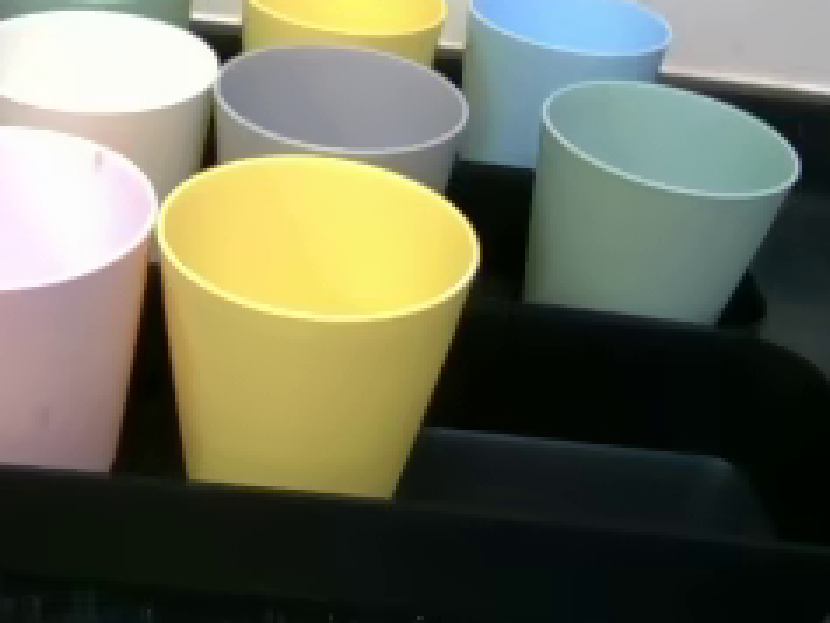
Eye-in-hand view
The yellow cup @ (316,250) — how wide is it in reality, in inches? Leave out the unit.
2.5
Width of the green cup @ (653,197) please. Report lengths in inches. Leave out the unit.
2.6
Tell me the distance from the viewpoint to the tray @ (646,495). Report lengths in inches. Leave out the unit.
13.2
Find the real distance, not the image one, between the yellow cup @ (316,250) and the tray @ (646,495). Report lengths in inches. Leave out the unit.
5.0
